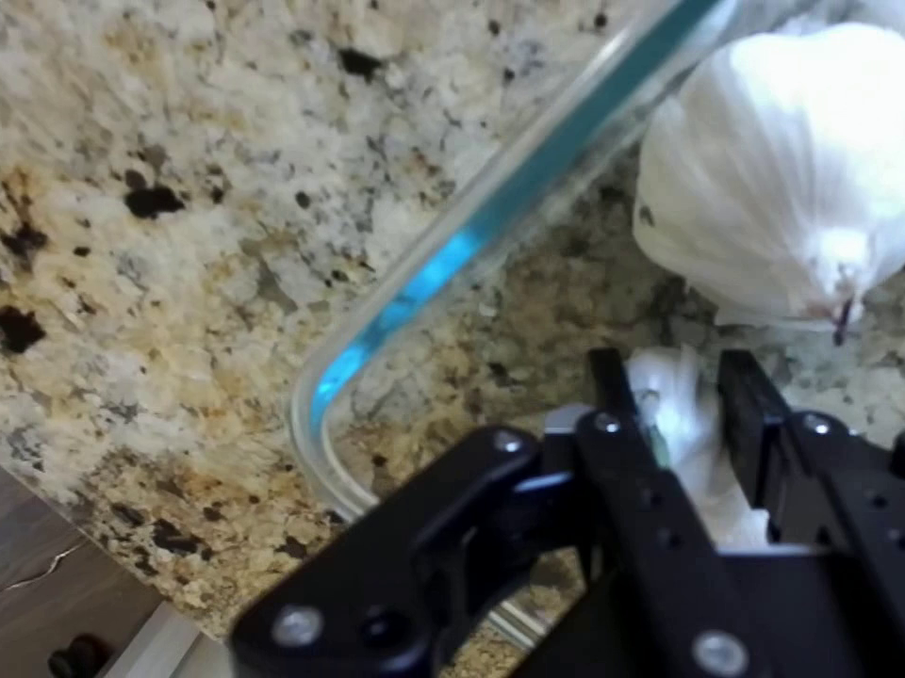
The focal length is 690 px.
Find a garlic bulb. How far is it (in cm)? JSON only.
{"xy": [794, 180], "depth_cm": 12.2}
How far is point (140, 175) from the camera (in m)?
0.193
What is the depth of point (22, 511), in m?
1.715
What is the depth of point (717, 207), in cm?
13.2
